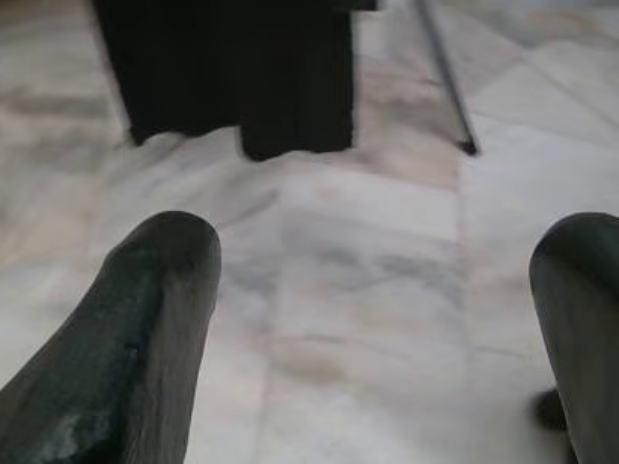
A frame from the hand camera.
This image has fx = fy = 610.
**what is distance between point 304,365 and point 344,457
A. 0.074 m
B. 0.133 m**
B

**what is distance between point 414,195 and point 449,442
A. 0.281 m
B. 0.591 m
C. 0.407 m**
C

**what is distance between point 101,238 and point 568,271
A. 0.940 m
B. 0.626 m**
A

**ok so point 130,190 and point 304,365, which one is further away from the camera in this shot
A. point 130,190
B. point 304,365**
A

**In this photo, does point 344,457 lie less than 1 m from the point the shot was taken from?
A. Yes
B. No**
A

